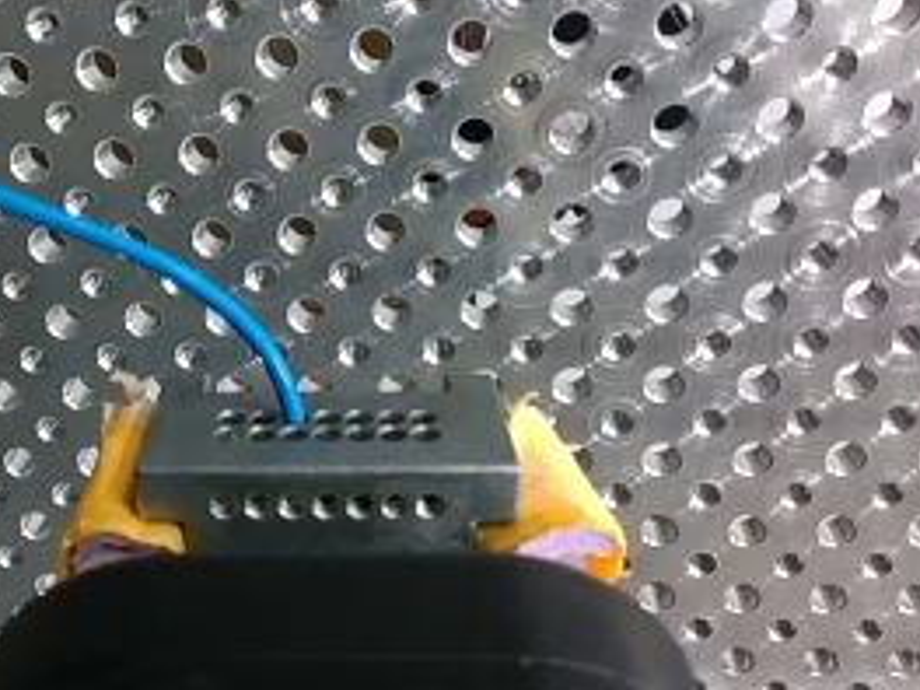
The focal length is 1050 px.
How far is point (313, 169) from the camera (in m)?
0.23
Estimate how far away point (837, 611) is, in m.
0.26
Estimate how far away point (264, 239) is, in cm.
24.0
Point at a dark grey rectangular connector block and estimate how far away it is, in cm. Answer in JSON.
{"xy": [372, 481], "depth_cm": 11.2}
